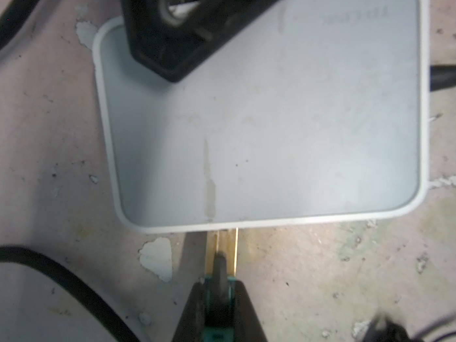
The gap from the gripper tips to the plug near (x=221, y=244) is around 21 mm.
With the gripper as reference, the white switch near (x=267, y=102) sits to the right.
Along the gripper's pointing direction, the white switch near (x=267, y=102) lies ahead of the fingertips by 20 mm.
